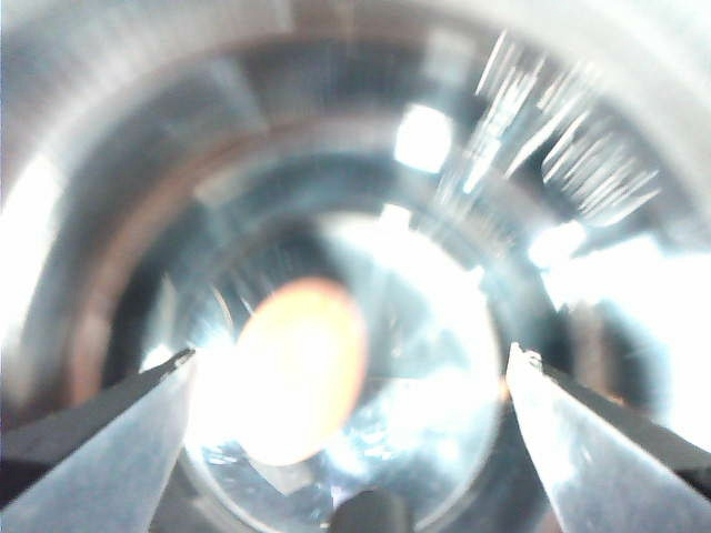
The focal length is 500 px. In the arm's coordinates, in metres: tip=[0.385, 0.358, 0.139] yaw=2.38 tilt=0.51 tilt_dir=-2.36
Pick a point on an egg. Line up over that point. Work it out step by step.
Egg: at (298, 372)
Going straight down, the gripper lands at: (361, 363)
Gap right in the image ≈ -0.028 m
Gap up in the image ≈ -0.004 m
Image right, in the arm's axes = (cos(yaw), sin(yaw)) = (cos(2.38), sin(2.38)) = (-0.724, 0.690)
Image up, in the arm's axes = (-sin(yaw), cos(yaw)) = (-0.690, -0.724)
Move = gap right · image right + gap up · image up = -0.028 · (-0.724, 0.690) + (-0.004) · (-0.690, -0.724) = (0.023, -0.016) m
Goal = tip + move = (0.385, 0.358) + (0.023, -0.016) = (0.408, 0.342) m
Distance to move = √(0.023² + (-0.016)²) = 0.028 m
Lined up already (within 0.02 m)? 0.028 ≥ 0.02, so no
